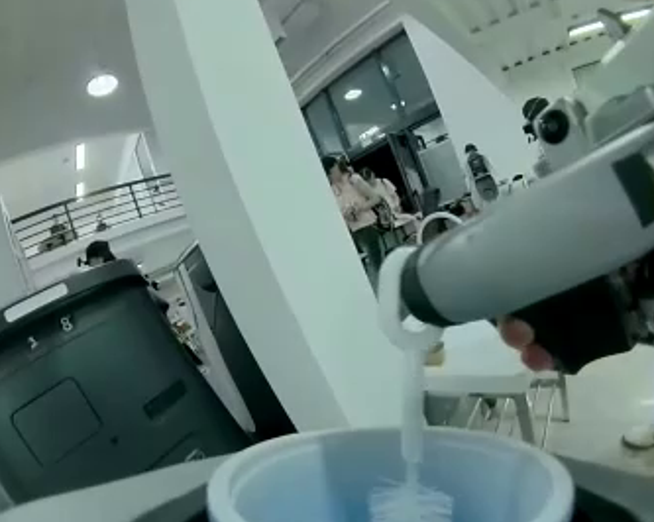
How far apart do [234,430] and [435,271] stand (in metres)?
0.87

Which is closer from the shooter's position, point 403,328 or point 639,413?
point 403,328

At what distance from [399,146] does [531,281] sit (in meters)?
5.37

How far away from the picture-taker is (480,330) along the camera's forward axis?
0.76m

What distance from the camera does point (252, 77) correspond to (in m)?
0.54

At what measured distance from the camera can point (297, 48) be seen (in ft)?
16.44

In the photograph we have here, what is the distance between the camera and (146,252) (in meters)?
4.86

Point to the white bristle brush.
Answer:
[409, 517]

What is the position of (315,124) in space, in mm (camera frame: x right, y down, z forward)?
(-316, -2966, 6393)

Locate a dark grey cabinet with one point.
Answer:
(77, 383)

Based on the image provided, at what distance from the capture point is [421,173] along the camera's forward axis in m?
4.81

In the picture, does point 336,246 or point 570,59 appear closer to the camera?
point 336,246

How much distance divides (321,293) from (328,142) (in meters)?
6.34

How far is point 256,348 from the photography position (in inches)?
25.40

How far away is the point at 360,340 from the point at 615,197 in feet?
1.78

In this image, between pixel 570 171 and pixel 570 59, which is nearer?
pixel 570 171

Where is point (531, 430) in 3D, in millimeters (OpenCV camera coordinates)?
(459, 384, 501)

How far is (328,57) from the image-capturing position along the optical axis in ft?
17.09

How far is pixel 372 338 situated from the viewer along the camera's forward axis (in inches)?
23.27
